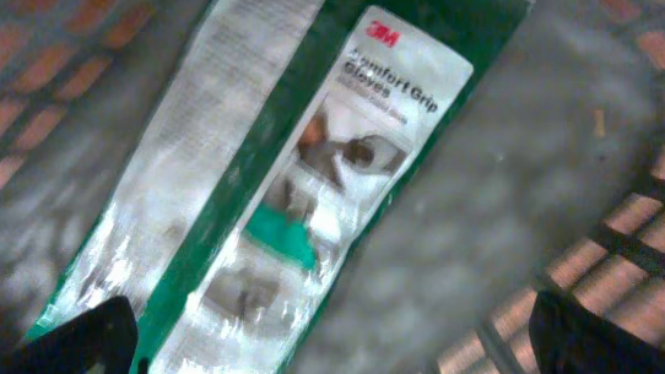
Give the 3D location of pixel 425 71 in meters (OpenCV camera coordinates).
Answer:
(0.044, -0.055, 0.188)

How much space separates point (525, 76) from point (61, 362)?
0.21 metres

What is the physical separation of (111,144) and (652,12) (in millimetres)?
257

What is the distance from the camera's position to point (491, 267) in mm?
205

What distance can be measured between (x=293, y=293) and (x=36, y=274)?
0.15 metres

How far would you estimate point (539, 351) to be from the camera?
92mm

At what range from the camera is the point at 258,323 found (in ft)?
0.71

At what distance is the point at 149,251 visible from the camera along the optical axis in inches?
8.31

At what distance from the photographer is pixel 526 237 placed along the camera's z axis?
0.663ft

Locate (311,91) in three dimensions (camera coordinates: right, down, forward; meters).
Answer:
(-0.011, -0.047, 0.195)

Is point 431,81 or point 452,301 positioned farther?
point 452,301

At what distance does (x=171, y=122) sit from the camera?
0.669 feet

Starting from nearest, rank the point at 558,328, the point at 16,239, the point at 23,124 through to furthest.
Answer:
the point at 558,328, the point at 23,124, the point at 16,239

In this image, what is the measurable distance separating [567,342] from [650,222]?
121mm

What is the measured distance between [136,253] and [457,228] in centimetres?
16.9

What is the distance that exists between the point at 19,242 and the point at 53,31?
12.9 centimetres

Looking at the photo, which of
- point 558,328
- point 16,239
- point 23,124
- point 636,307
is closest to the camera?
point 558,328

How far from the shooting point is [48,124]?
0.655 ft

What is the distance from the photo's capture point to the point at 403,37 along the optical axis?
0.615 ft

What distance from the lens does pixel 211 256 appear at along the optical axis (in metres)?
0.21

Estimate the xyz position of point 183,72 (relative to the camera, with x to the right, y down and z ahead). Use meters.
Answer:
(-0.076, -0.059, 0.202)

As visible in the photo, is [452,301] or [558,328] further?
[452,301]

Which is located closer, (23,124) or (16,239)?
(23,124)
